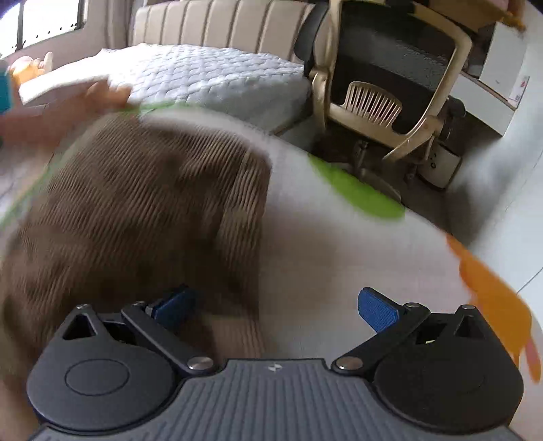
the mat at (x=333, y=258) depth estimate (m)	0.188
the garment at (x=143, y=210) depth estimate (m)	0.119
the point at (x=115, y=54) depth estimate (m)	0.942
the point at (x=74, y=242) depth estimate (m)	0.097
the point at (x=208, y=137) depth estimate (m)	0.176
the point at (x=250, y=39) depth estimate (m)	1.021
